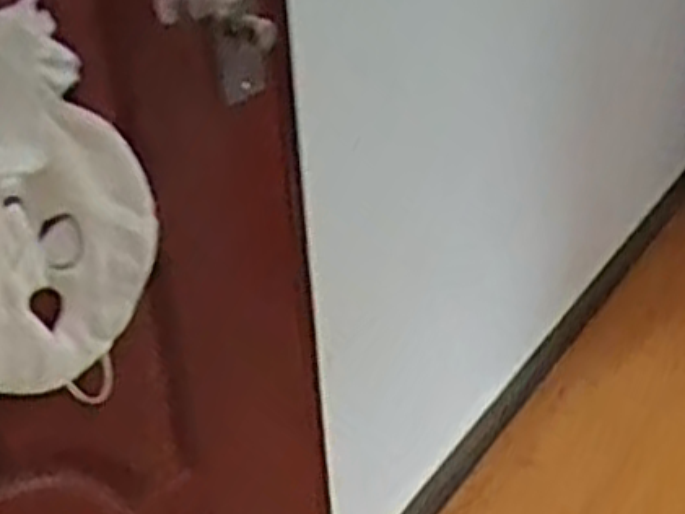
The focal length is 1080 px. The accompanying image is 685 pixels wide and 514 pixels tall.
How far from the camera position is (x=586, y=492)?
1.922 meters

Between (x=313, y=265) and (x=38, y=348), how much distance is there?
0.472 m

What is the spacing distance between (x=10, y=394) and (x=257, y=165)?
31.1 cm

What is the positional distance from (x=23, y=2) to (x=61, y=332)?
0.870 feet

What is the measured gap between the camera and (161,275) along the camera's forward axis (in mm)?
950

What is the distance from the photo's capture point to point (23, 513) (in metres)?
0.924

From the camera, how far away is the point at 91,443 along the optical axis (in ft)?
3.154

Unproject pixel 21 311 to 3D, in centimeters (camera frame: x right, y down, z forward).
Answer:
(-23.3, 3.9, 81.1)

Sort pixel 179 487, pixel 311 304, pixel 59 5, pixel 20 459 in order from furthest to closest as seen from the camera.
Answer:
pixel 311 304 > pixel 179 487 > pixel 20 459 > pixel 59 5

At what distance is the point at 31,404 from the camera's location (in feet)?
2.850

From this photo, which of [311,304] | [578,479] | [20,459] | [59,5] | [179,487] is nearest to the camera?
[59,5]

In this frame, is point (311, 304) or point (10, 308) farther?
point (311, 304)

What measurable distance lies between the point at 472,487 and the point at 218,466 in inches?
35.58

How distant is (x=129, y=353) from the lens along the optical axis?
0.966 meters

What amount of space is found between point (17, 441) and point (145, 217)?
8.04 inches

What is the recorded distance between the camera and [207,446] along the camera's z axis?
109.9 cm

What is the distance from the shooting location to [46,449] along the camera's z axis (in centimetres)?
91.6

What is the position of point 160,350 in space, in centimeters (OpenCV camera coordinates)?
(-16.3, 8.4, 99.0)

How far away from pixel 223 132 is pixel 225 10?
0.109 meters

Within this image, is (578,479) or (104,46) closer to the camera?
(104,46)

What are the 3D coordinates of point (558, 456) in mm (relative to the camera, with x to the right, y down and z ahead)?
(384, 354, 1910)

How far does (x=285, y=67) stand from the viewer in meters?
1.027

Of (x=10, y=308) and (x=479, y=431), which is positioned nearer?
(x=10, y=308)
